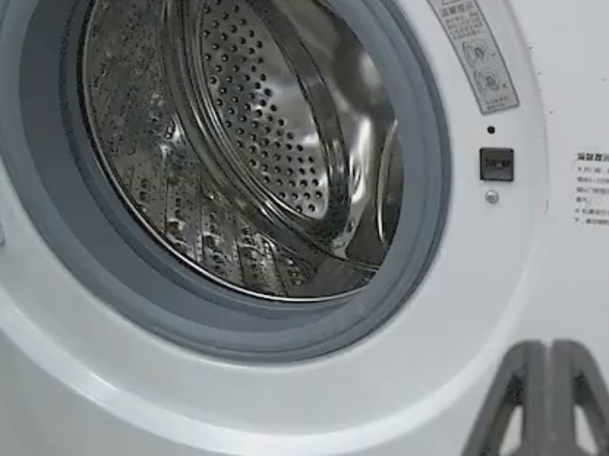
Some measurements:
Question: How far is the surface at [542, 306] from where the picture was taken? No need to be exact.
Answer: Approximately 46 cm.

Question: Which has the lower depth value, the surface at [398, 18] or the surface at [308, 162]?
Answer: Pretty sure it's the surface at [398, 18].

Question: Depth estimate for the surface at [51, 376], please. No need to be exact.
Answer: About 66 cm from the camera.

